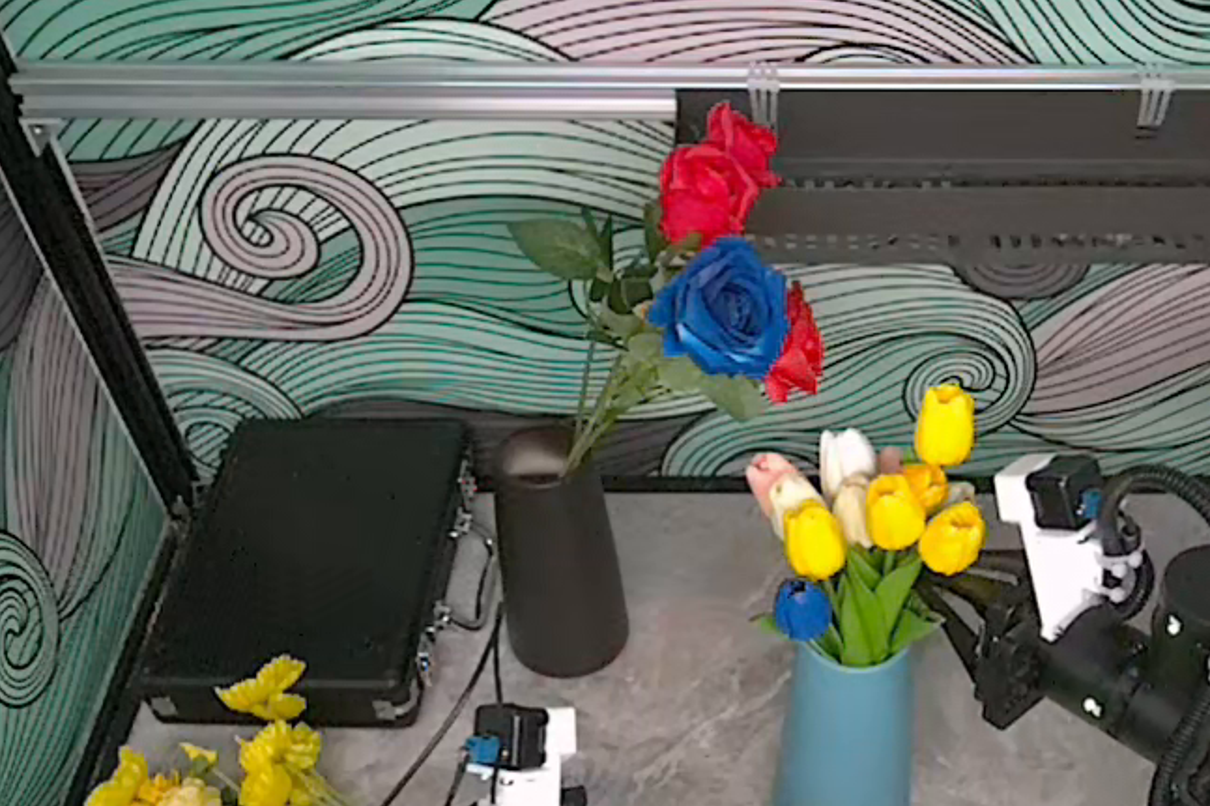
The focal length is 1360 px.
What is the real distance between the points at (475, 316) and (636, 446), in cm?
18.8
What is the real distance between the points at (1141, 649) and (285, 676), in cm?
62.1
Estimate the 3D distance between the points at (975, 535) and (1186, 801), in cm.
17.8
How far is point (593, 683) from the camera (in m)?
1.103
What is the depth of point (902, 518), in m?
0.743
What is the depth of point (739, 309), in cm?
70.5
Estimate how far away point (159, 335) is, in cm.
116.2
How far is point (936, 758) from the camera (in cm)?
104.6
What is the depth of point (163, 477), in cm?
123.5
